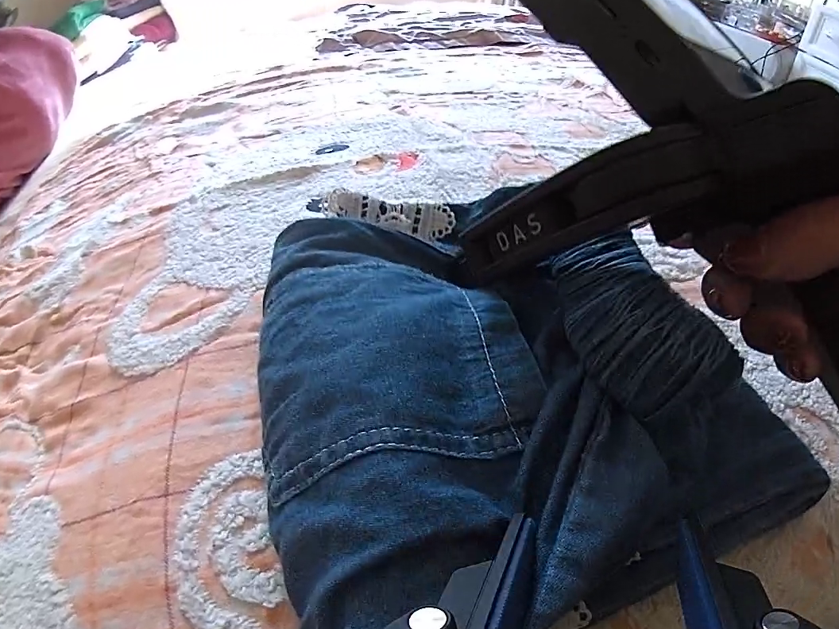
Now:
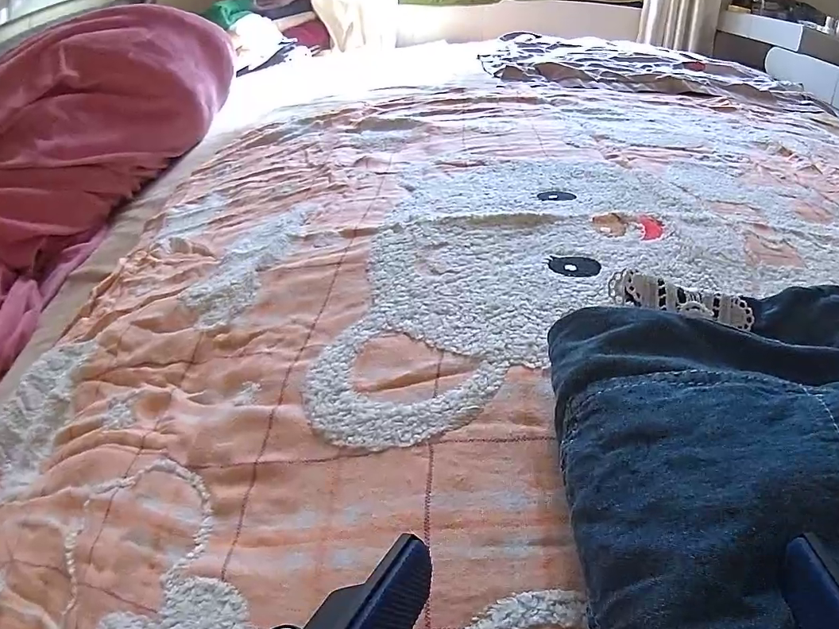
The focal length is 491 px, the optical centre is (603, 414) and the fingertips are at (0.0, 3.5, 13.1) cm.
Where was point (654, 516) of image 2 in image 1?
[301, 351]
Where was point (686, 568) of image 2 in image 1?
[315, 379]
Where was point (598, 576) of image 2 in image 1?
[265, 408]
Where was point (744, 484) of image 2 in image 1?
[370, 318]
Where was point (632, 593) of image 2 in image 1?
[281, 410]
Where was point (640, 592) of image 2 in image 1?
[285, 406]
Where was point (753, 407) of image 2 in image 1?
[402, 282]
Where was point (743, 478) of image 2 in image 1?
[370, 315]
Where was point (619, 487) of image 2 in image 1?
[284, 337]
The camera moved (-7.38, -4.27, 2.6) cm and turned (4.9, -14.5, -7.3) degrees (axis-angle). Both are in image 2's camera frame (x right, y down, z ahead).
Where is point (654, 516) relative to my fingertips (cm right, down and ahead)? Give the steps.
In image 1: (301, 351)
Lens distortion: too large to triangulate
Depth ≈ 12.5 cm
Right of the camera = (x − centre x) × depth / focal length = (654 − 603) × 12.5 / 491 = 1.3 cm
Down from the camera = (y − centre y) × depth / focal length = (516 − 414) × 12.5 / 491 = 2.6 cm
From the fingertips = (right, down, depth) − fingertips = (1.3, 2.6, 12.5) − (0.0, 3.5, 13.1) = (1.3, -0.9, -0.6) cm
Between the fingers? yes
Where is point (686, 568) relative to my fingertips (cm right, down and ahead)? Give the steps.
In image 1: (315, 379)
Lens distortion: too large to triangulate
Depth ≈ 11.3 cm
Right of the camera ≈ 2.0 cm
Down from the camera ≈ 3.7 cm
From the fingertips = (right, down, depth) − fingertips = (2.0, 3.7, 11.3) − (0.0, 3.5, 13.1) = (2.0, 0.2, -1.8) cm
Between the fingers? maybe
